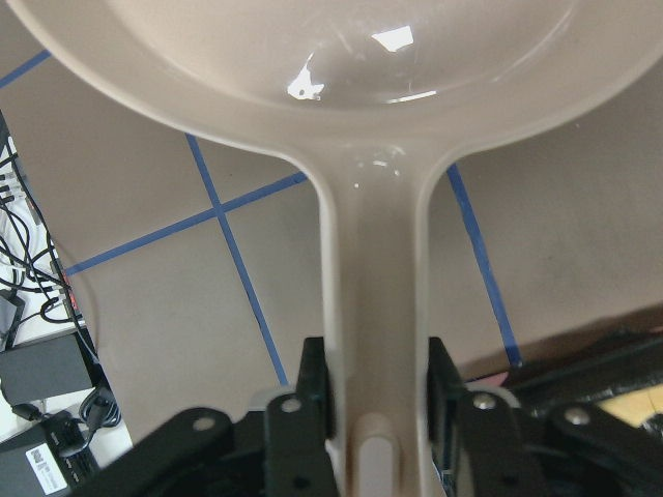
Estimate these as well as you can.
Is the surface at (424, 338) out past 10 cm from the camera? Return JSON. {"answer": true}
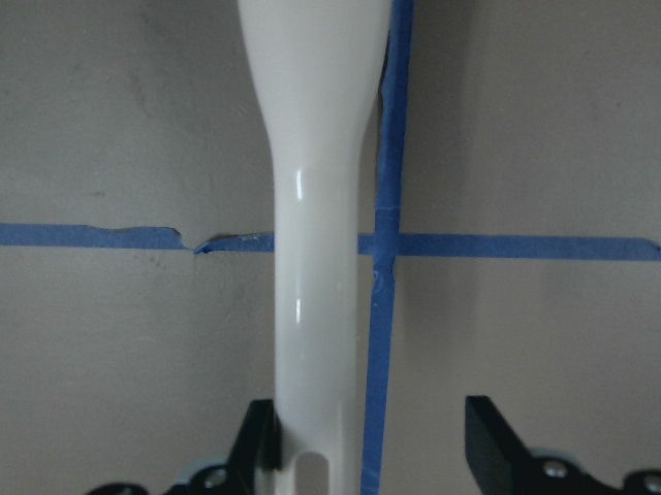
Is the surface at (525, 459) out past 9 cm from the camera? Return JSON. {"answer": true}
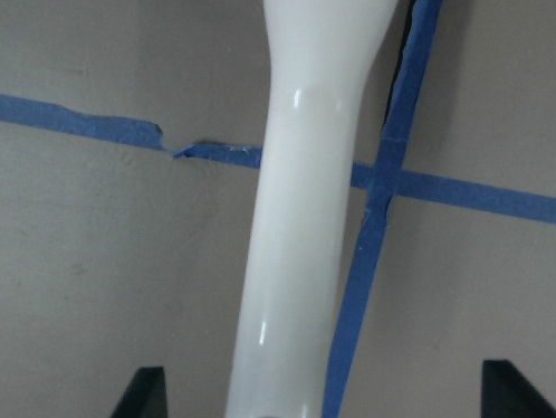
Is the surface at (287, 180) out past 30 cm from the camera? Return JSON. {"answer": false}
